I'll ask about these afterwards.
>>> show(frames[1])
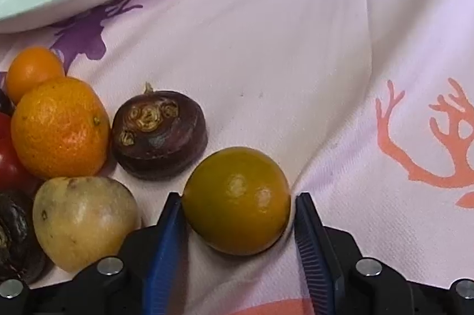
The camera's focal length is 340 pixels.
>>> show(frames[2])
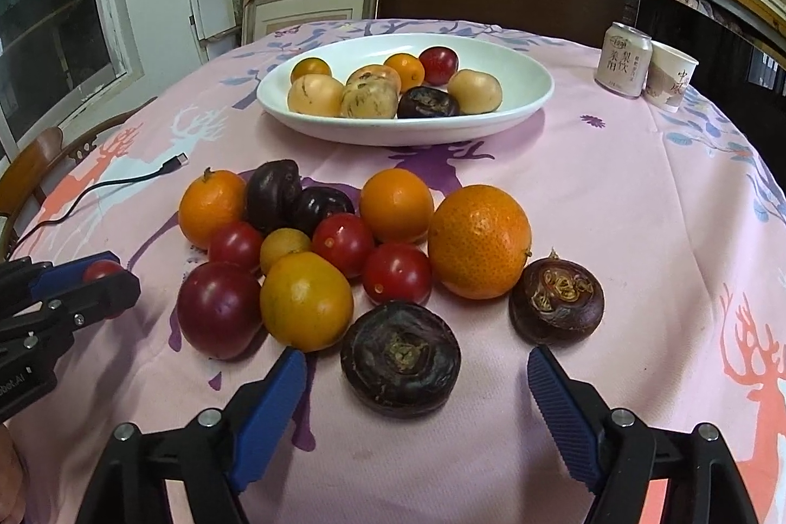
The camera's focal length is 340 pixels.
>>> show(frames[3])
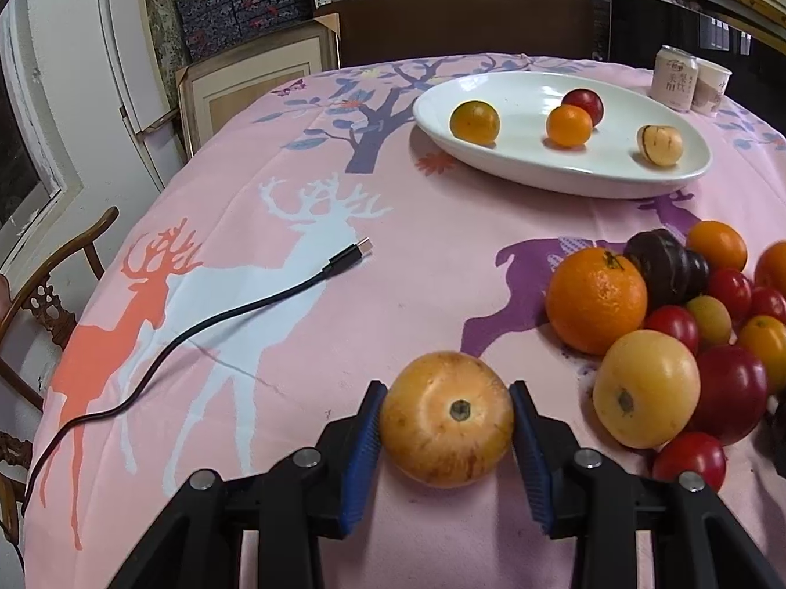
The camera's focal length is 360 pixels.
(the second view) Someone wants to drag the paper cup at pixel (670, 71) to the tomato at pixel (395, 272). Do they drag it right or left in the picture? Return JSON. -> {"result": "left"}
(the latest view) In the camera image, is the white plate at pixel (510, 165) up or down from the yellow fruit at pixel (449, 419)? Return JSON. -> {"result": "up"}
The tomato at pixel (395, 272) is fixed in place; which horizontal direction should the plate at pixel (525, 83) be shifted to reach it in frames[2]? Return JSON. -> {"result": "left"}
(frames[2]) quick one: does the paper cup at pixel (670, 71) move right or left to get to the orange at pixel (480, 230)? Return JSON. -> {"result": "left"}
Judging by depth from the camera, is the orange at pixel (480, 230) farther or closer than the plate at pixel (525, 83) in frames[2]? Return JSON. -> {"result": "closer"}
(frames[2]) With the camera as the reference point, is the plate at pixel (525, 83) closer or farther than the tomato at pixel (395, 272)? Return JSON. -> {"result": "farther"}
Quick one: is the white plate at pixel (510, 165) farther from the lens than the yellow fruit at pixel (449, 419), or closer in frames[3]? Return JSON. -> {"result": "farther"}
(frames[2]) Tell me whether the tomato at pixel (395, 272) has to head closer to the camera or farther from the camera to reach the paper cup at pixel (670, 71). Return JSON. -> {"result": "farther"}
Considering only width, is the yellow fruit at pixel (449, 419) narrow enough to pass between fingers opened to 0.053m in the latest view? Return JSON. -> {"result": true}
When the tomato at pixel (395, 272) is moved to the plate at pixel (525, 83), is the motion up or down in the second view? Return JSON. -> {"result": "up"}
